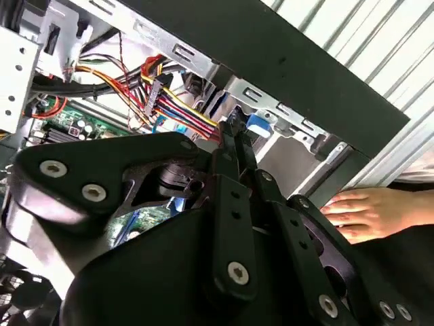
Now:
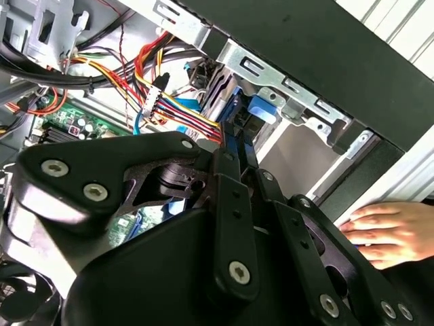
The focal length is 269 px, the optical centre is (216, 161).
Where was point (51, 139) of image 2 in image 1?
[50, 140]
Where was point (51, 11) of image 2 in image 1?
[56, 25]
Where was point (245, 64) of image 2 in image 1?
[247, 93]
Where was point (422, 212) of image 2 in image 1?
[387, 197]
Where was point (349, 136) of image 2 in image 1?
[328, 146]
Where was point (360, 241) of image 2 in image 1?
[335, 223]
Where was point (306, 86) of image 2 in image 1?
[295, 110]
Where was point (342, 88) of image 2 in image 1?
[323, 112]
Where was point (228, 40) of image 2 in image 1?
[233, 74]
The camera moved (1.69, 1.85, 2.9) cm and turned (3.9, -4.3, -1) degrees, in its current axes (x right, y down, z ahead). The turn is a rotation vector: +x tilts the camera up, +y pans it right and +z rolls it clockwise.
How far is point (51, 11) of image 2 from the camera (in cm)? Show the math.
Match in image 1: (56, 25)
Lens distortion: small
Without the rotation = (56, 25) rotated by (-3.9, 4.3, 1) degrees = (89, 50)
Shift in y = 50 - 11 = 39 px
Pixels from centre = 50 - 161 = -111 px
Depth = (focal length · move down - pixels from centre · move ahead) / shift = (269 · 1.85 - (-111) · 2.9) / 39 = (497.65 - (-321.9)) / 39 = 819.55 / 39 = 21.0 cm
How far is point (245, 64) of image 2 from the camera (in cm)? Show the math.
Match in image 1: (247, 93)
Lens distortion: small
Without the rotation = (247, 93) rotated by (-3.9, 4.3, 1) degrees = (268, 112)
Shift in y = 112 - 64 = 48 px
Pixels from centre = 112 - 161 = -49 px
Depth = (focal length · move down - pixels from centre · move ahead) / shift = (269 · 1.85 - (-49) · 2.9) / 48 = (497.65 - (-142.1)) / 48 = 639.75 / 48 = 13.3 cm
